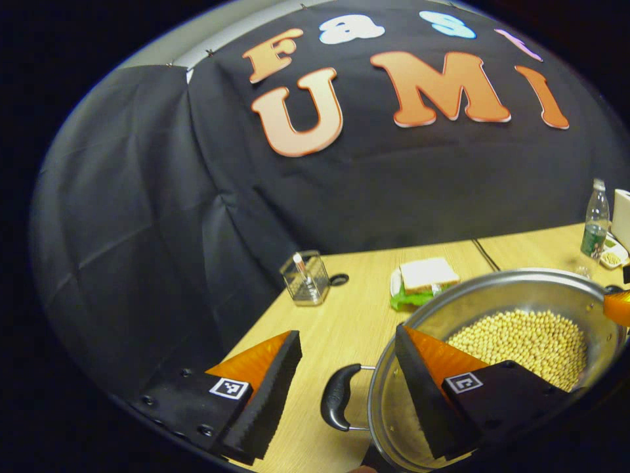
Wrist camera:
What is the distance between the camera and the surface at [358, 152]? 52.9 centimetres
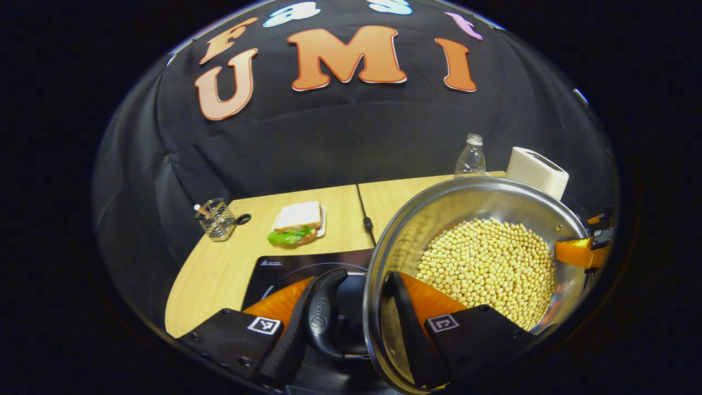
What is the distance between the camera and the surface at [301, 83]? 40.0 centimetres
